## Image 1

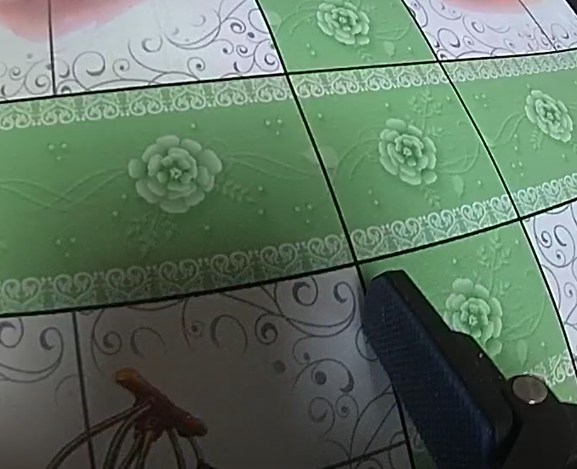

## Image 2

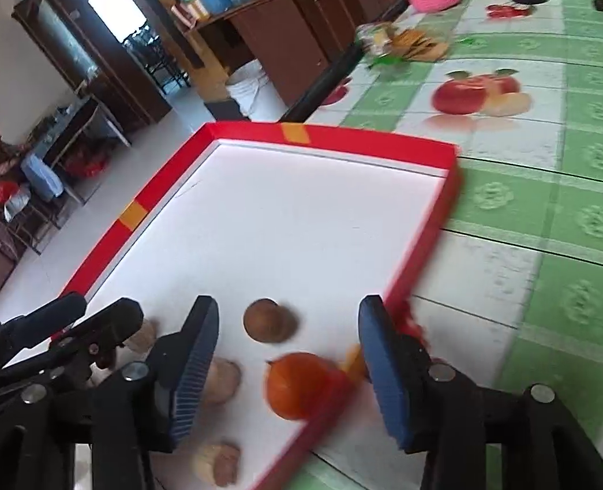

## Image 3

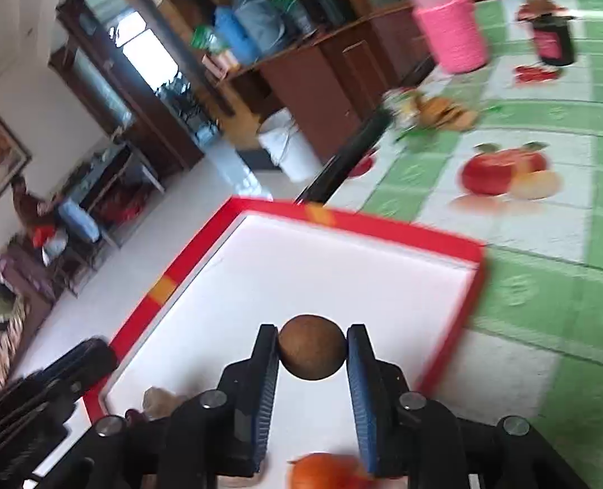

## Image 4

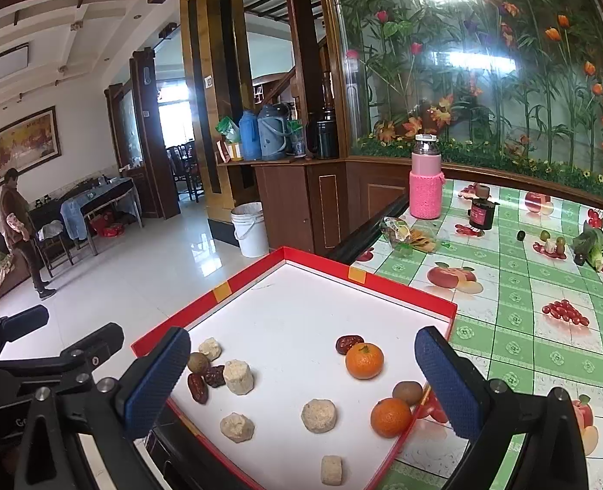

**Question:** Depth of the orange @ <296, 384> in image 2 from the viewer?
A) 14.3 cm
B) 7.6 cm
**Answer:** A

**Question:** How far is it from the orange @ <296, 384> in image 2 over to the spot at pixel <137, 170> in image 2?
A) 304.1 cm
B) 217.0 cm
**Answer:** A

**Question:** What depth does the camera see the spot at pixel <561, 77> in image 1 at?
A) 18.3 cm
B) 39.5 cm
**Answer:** A

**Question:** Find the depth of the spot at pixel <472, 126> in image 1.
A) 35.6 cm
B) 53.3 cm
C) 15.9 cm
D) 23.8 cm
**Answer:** C

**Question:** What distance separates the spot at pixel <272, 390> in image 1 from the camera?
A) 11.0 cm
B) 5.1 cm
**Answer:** A

